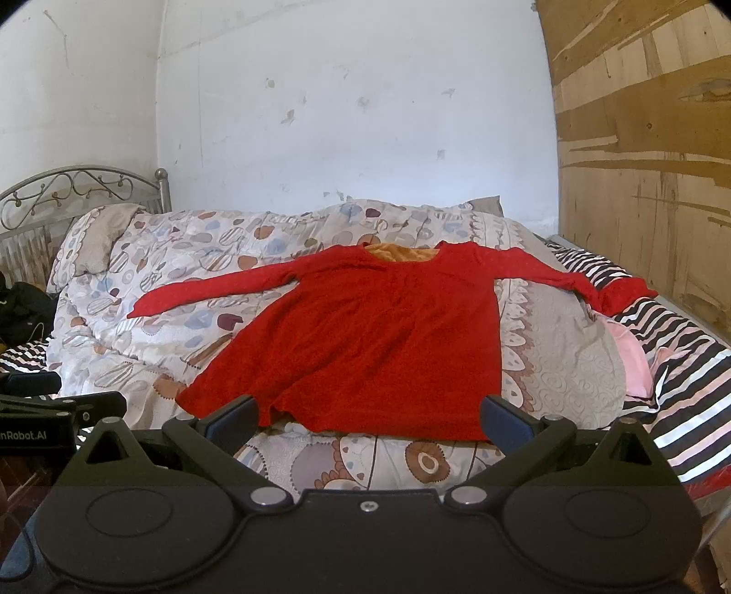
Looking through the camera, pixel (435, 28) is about 123.6 centimeters away.
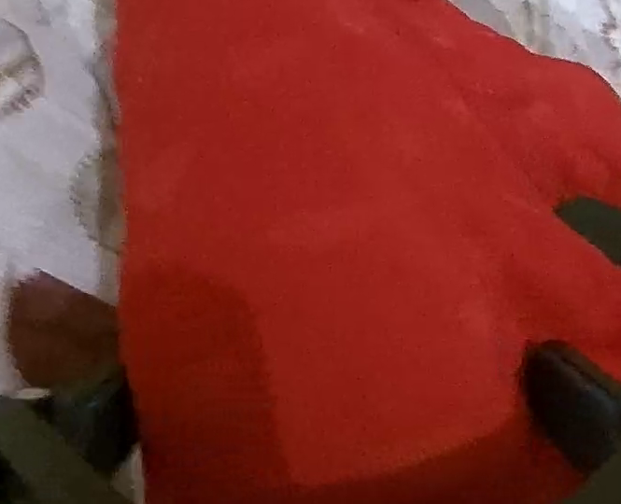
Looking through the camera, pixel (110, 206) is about 20.3 centimeters away.
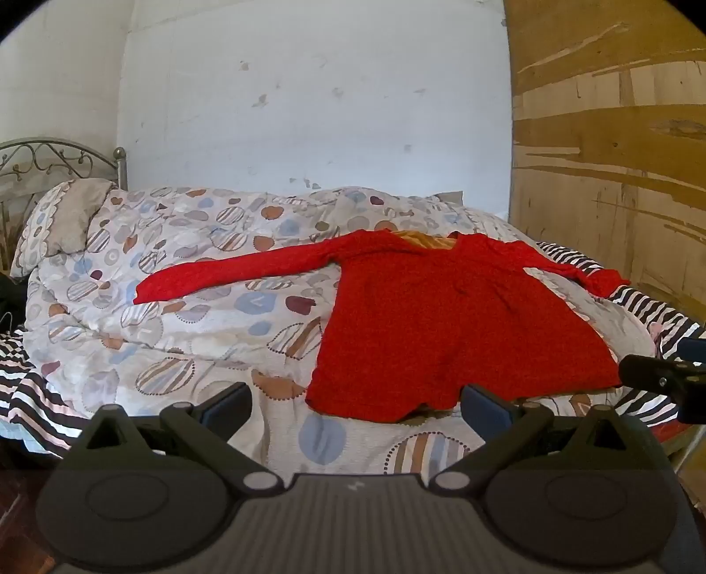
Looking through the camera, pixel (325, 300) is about 47.7 centimeters away.
